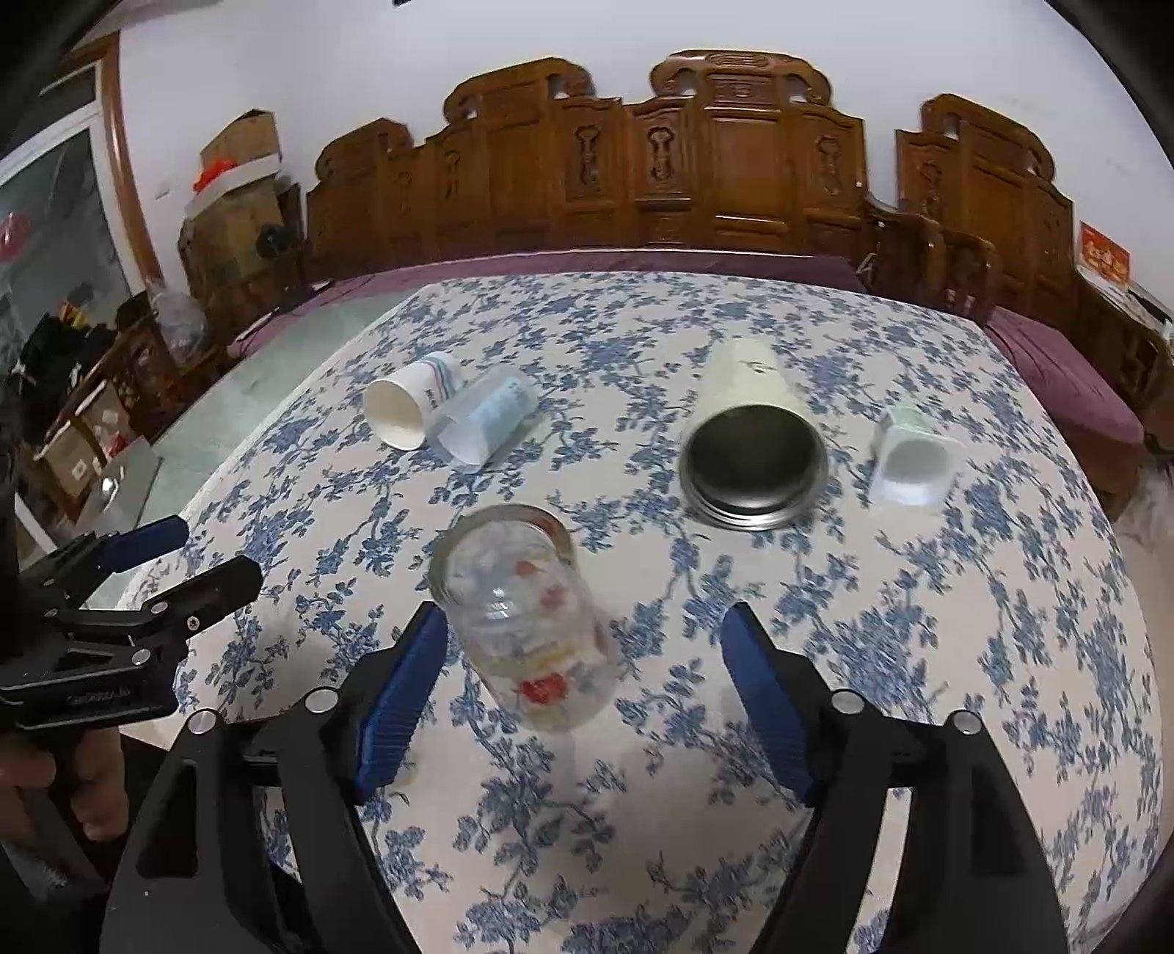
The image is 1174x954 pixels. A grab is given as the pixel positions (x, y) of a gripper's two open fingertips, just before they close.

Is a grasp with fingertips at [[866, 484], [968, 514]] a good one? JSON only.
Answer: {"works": false, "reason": "misses"}

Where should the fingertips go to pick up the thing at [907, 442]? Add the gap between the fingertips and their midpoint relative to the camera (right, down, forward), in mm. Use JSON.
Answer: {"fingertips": [[864, 426], [965, 478]], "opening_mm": 90, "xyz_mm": [240, -32, 264]}

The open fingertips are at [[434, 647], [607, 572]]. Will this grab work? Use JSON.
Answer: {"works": true}

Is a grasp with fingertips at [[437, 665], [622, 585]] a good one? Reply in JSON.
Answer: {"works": true}

